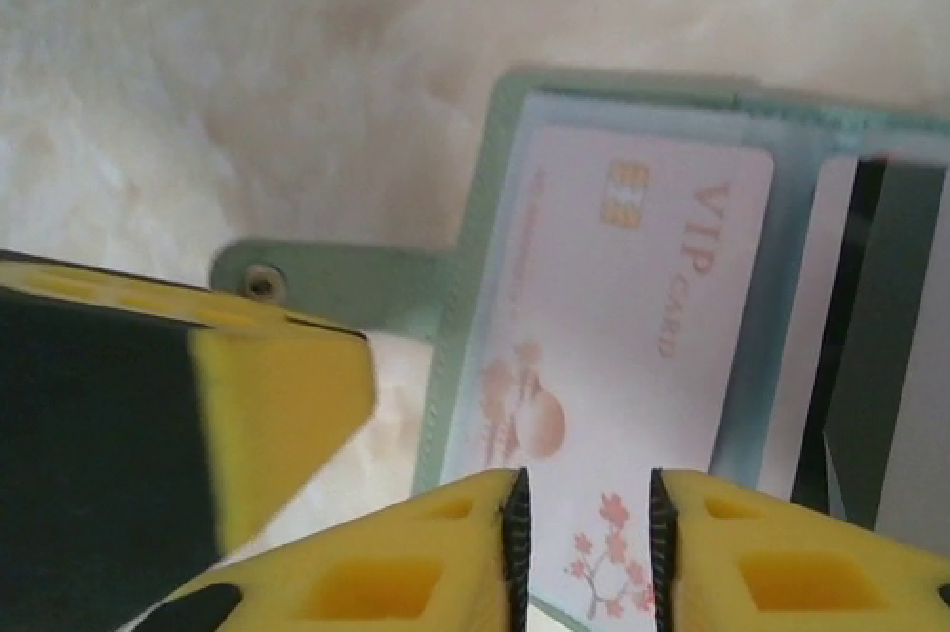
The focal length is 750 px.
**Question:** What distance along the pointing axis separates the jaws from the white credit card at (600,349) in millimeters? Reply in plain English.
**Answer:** Along the tool axis, the white credit card at (600,349) sits beyond the tool tip by 44 mm.

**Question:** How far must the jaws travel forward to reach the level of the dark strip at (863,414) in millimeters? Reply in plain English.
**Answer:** Along the gripper's pointing direction, the dark strip at (863,414) lies ahead of the fingertips by 15 mm.

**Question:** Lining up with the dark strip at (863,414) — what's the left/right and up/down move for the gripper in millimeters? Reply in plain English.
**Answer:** To center the dark strip at (863,414) on the tool axis, the gripper moves 39 mm to the right and 2 mm up.

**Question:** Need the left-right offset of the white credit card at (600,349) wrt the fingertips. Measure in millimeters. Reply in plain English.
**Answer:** To be in line with the white credit card at (600,349), the fingertips should slide 2 mm to the right.

